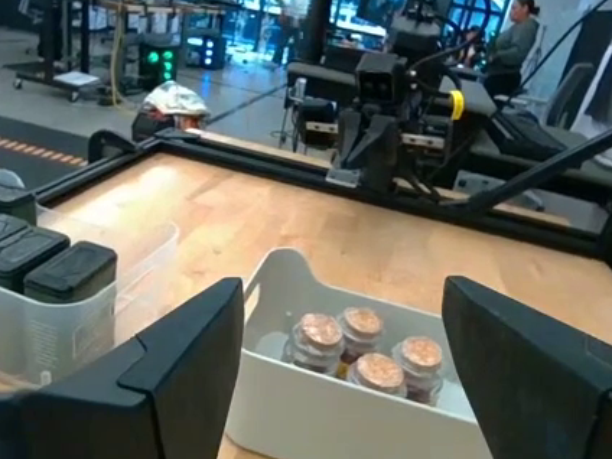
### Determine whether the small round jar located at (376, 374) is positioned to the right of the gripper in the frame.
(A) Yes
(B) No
(A) Yes

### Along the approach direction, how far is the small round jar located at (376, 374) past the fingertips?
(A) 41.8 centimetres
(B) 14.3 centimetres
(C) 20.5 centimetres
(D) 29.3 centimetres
(B) 14.3 centimetres

